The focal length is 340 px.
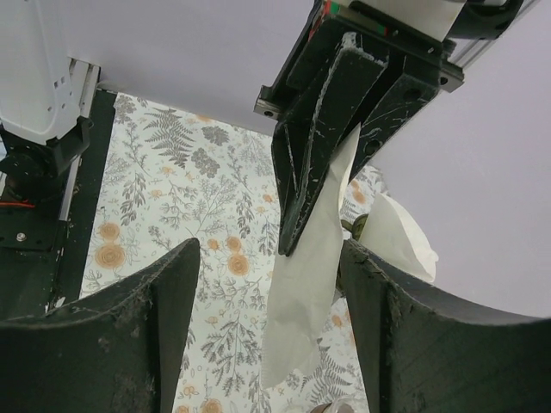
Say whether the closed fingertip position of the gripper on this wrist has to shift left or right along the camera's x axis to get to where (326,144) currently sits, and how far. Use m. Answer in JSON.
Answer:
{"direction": "right", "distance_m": 0.029}

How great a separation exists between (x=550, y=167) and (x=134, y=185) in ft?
2.424

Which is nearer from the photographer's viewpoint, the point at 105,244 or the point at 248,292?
the point at 105,244

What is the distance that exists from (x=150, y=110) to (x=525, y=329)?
725 millimetres

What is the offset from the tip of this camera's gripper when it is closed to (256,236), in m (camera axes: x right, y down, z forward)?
(-0.031, 0.036, 0.484)

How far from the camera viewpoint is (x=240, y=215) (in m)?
0.642

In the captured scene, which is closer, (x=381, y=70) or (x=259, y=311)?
(x=381, y=70)

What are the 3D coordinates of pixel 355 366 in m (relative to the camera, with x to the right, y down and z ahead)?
(0.143, 0.276, 0.583)

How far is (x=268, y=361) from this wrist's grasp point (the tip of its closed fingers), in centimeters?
8.9

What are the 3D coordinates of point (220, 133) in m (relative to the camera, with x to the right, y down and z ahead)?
(-0.117, -0.162, 0.739)

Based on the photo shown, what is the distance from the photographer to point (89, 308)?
78 mm

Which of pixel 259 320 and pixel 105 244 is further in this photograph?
pixel 259 320

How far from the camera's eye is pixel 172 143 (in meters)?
0.658

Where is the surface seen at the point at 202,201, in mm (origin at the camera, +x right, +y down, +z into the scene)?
(-130, -11, 616)

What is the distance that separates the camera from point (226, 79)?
2.434ft

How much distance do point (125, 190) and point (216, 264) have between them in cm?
19.4

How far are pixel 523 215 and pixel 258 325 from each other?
1.758 ft

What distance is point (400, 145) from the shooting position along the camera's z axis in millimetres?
920

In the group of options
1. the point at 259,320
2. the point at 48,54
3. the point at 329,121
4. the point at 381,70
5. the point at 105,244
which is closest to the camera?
the point at 381,70

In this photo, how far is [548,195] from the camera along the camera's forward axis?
601mm

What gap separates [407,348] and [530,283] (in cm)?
69.4

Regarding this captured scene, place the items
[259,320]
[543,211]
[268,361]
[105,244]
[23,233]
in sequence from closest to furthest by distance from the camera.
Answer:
1. [268,361]
2. [23,233]
3. [105,244]
4. [259,320]
5. [543,211]

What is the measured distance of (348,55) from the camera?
0.141 metres

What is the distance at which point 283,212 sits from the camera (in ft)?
0.696

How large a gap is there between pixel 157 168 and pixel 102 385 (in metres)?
0.581

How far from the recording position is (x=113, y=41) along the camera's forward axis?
636 mm

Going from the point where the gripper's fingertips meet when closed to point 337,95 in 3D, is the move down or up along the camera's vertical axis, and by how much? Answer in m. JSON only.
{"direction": "up", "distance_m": 0.069}
